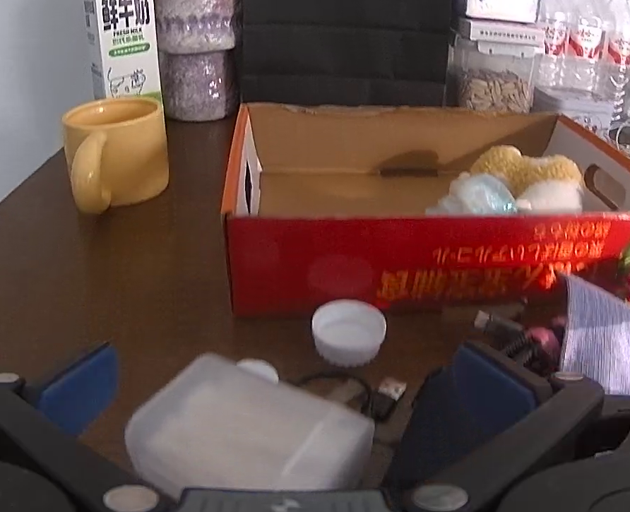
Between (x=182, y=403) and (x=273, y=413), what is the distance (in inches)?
1.47

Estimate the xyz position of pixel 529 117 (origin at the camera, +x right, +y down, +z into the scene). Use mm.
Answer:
(220, -137, 494)

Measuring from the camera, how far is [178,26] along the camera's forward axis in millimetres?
577

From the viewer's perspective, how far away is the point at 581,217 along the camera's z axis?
0.293 meters

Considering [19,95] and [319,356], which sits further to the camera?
[19,95]

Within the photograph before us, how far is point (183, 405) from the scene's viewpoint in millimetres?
203

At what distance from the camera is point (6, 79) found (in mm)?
725

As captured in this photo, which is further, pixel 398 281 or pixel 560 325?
pixel 398 281

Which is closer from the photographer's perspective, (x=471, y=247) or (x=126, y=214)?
(x=471, y=247)

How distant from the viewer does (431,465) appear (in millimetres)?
184

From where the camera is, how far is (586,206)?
1.437ft

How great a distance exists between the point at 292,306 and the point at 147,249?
0.452ft

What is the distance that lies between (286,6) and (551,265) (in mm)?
448

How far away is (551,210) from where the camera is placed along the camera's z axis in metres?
0.356

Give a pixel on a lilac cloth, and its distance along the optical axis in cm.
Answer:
[623, 345], 23.6 cm

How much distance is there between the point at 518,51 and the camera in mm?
571

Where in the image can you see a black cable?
[381,404]

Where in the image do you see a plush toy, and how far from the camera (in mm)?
(531,176), 399 mm

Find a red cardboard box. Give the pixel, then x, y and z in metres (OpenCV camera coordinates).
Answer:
(432, 264), at (0.068, 0.005, 0.302)

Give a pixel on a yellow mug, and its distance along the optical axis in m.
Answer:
(114, 155), 0.413 m

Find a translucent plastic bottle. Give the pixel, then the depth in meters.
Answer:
(248, 426), 0.196 meters

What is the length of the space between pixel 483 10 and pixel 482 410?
55.8cm

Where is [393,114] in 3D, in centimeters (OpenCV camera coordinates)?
(7.5, -13.3, 48.2)
